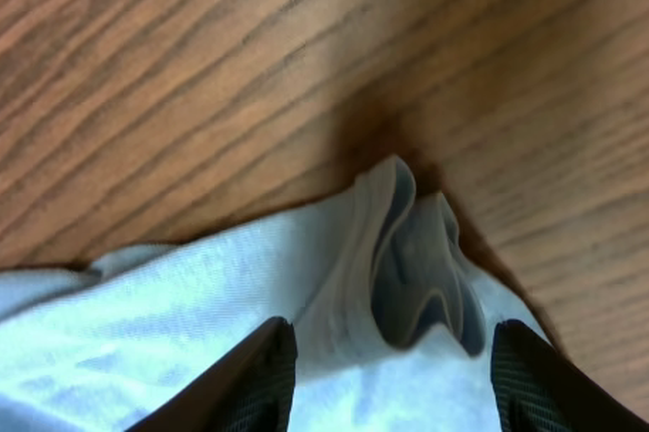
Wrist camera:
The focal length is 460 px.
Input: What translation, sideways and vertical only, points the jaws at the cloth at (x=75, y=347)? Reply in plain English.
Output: The sideways and vertical offset from the gripper's axis to the cloth is 4.3 inches to the left and 2.0 inches down.
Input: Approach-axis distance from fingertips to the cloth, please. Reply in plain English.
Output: The forward offset of the cloth from the gripper's fingertips along the tool axis is 1.8 inches.
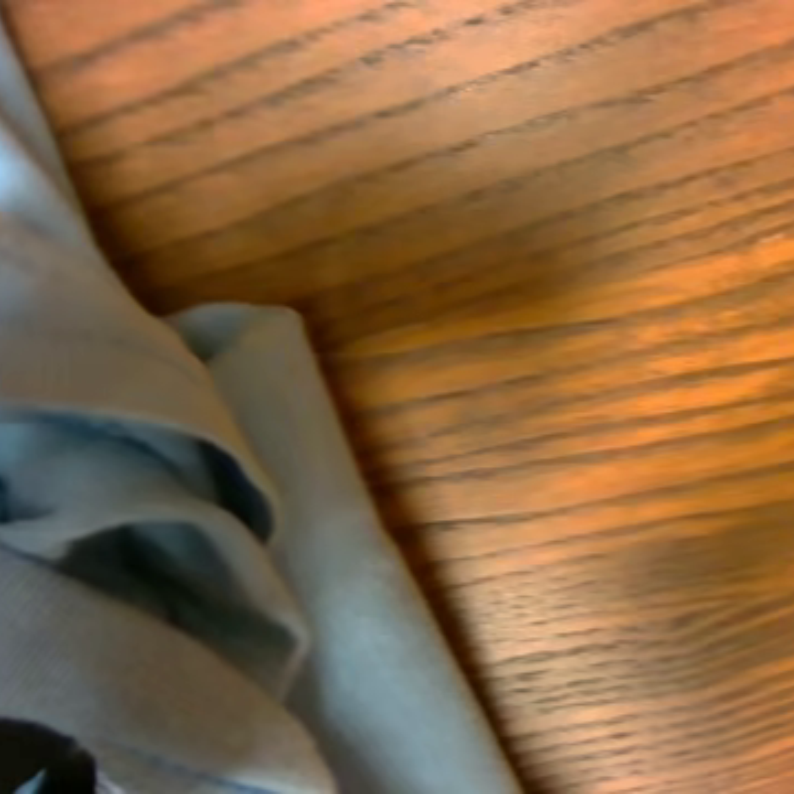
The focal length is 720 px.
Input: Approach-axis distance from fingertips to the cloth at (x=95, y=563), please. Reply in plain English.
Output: The forward offset of the cloth from the gripper's fingertips along the tool axis is 1.0 inches.
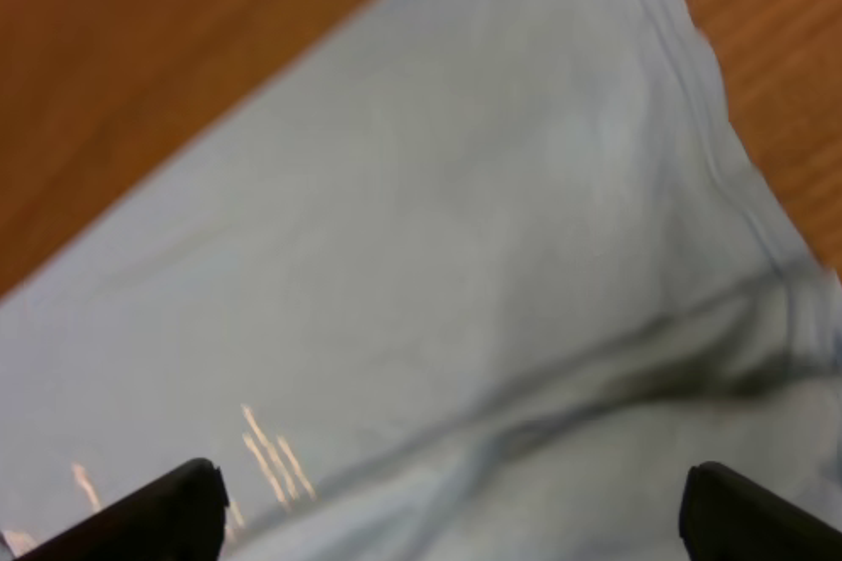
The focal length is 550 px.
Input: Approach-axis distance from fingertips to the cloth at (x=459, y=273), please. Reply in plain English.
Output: The forward offset of the cloth at (x=459, y=273) from the gripper's fingertips along the tool axis is 6.3 inches.
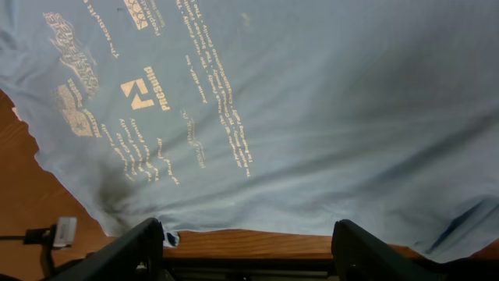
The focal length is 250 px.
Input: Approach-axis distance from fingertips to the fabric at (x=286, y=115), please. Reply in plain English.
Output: The forward offset of the fabric from the gripper's fingertips along the tool axis is 6.9 inches.
